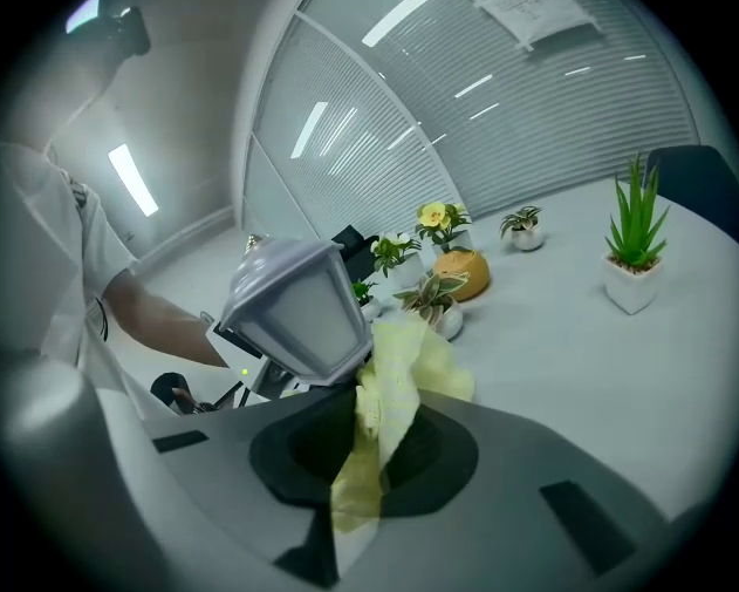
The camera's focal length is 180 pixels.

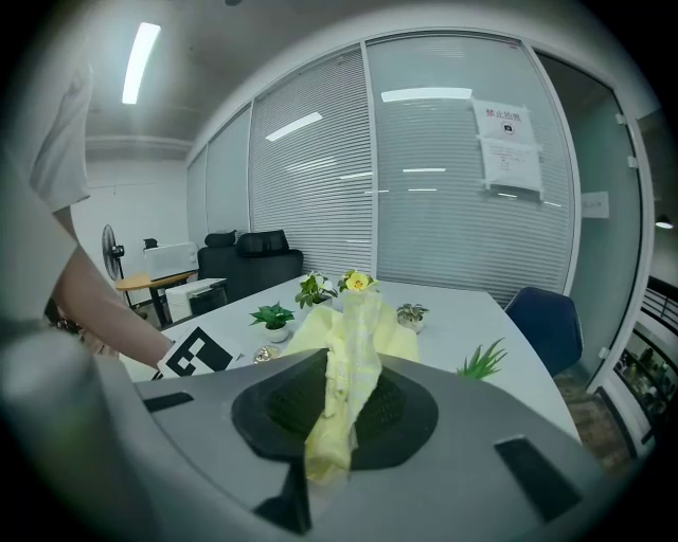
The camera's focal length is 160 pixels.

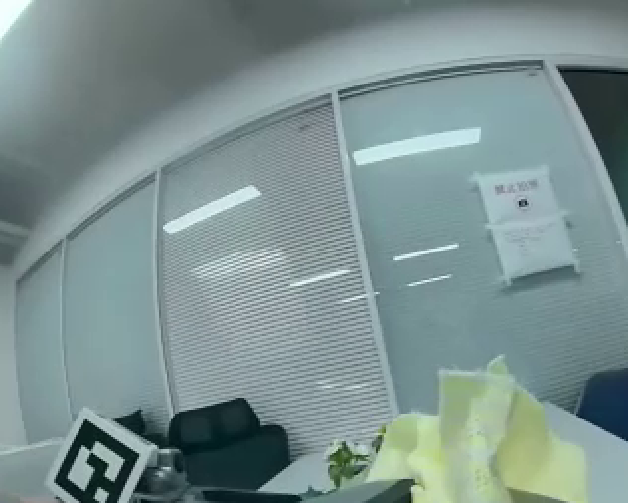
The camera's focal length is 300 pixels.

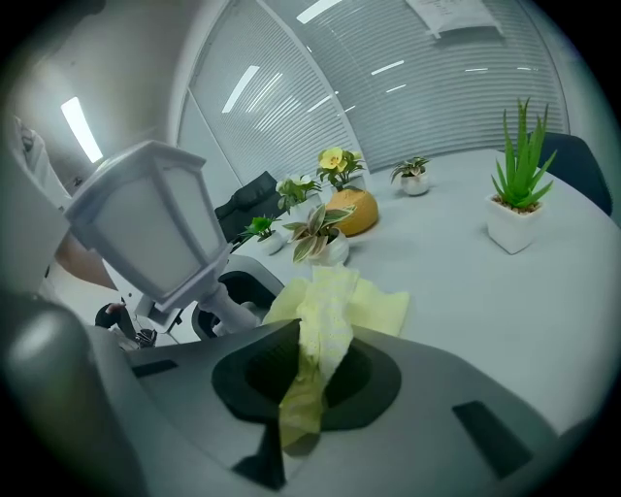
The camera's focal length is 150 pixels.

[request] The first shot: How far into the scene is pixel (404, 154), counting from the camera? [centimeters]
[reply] 65.3 cm
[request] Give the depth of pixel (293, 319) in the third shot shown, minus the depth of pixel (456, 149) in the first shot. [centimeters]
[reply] 74.2 cm
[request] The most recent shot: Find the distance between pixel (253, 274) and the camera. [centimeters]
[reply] 15.2 cm
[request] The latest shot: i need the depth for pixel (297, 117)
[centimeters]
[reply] 65.2 cm
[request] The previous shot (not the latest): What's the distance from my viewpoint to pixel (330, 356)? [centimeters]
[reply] 115.9 cm
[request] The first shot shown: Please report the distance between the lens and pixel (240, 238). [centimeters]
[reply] 273.7 cm
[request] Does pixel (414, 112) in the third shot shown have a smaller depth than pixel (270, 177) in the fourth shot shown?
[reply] nope
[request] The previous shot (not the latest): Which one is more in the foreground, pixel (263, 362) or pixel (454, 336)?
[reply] pixel (454, 336)
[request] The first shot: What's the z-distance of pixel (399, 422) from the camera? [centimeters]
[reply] 7.7 cm
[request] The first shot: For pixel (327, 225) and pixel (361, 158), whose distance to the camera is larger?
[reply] pixel (327, 225)
